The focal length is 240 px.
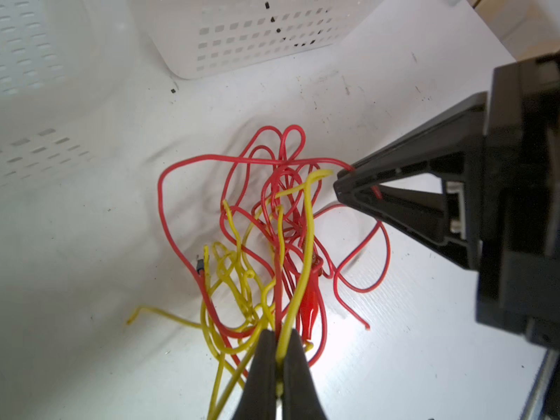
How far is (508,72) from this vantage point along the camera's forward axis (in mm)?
103

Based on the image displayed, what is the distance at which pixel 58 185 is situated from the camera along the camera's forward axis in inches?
6.58

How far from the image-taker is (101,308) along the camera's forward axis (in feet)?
0.519

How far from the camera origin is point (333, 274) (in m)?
0.204

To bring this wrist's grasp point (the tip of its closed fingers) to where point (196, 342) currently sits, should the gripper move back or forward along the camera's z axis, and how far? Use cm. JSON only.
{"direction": "forward", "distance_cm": 7.4}

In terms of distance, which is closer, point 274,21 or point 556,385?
point 274,21

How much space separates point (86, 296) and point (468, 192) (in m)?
0.222

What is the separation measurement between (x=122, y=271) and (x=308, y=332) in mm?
136

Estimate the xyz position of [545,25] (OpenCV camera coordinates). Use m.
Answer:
(0.401, -0.261, 0.354)

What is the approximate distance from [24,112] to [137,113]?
123 mm

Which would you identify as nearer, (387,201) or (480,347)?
(387,201)

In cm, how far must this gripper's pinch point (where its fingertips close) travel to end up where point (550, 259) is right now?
9.2

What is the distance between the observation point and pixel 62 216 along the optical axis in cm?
16.4

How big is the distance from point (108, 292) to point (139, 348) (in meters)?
0.042

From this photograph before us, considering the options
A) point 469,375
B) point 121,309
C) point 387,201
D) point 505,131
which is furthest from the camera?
point 469,375

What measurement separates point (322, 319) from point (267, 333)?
106mm

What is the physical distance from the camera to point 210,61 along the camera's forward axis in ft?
0.600

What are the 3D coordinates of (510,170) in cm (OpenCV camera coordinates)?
(7.8, -1.3, 7.9)

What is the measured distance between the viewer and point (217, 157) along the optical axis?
0.199m

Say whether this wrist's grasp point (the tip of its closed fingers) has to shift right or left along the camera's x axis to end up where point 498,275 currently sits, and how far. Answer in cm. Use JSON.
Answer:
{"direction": "right", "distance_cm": 8.6}

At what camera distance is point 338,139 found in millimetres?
237

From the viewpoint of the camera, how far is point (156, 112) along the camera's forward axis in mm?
196

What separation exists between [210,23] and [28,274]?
0.189m

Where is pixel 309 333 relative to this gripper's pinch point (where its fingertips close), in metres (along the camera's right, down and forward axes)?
(0.021, 0.028, 0.066)

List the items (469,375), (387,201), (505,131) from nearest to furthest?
(505,131) < (387,201) < (469,375)

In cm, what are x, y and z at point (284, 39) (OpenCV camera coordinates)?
(0.4, -13.8, 20.2)

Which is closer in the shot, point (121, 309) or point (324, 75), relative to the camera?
point (121, 309)
